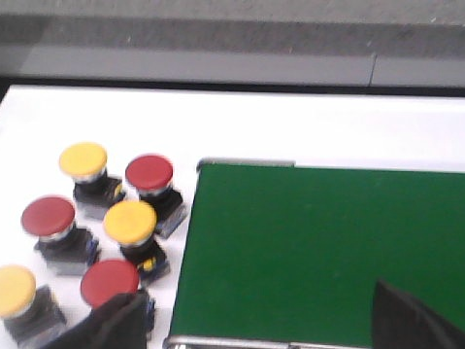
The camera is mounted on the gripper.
Q: If arms enter from the left and right edges of the photo and the nearer arm always does the grasp, should the right arm take the red button at column 49, row 216?
a: no
b: yes
A: a: no
Q: To find the yellow button at column 6, row 291 in a copy of this photo rotated 180 degrees, should you look on the right or left?
a: left
b: right
A: b: right
Q: A hand reaching in from which edge of the photo is more likely to knock the red button at column 49, row 216, right or left?
a: right
b: left
A: b: left
